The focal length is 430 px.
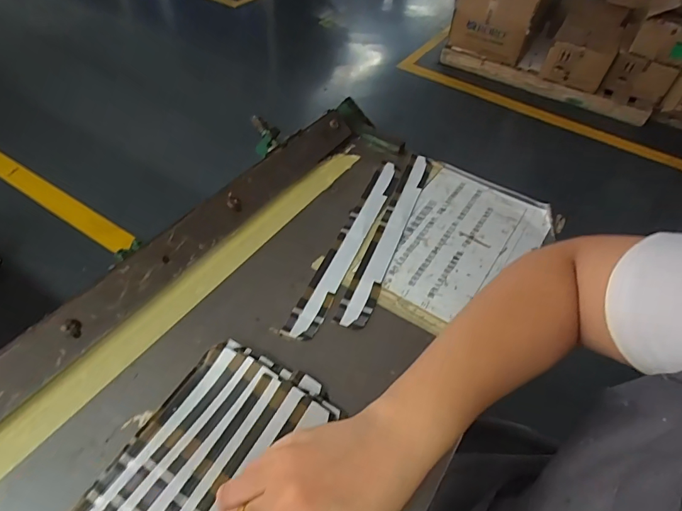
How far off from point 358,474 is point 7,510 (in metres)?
0.230

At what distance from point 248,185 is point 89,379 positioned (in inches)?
9.10

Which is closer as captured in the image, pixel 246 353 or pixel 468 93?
pixel 246 353

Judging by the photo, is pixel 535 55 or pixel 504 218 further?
pixel 535 55

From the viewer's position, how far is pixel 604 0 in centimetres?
212.3

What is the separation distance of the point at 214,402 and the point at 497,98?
2.186 metres

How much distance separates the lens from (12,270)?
131.5 cm

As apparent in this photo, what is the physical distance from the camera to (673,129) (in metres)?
1.939

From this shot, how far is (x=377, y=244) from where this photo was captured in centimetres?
44.5

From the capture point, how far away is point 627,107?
1.999m

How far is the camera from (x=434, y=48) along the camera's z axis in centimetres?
229.3

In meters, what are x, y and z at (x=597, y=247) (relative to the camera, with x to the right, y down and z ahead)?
(0.193, -0.006, 0.326)

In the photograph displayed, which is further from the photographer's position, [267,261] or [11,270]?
[11,270]

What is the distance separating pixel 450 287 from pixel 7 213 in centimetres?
145.8

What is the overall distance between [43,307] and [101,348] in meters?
1.224

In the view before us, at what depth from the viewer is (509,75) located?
85.93 inches

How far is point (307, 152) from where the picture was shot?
52.2 cm

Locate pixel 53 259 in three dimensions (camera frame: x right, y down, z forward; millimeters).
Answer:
(-893, 13, 1346)

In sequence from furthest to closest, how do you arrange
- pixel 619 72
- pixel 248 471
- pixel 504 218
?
pixel 619 72, pixel 504 218, pixel 248 471

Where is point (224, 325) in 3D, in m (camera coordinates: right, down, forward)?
(-0.100, 0.060, 0.372)

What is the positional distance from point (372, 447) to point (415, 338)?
0.143 metres

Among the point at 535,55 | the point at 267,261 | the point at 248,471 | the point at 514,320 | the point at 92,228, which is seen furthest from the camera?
the point at 535,55

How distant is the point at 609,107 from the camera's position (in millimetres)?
2027
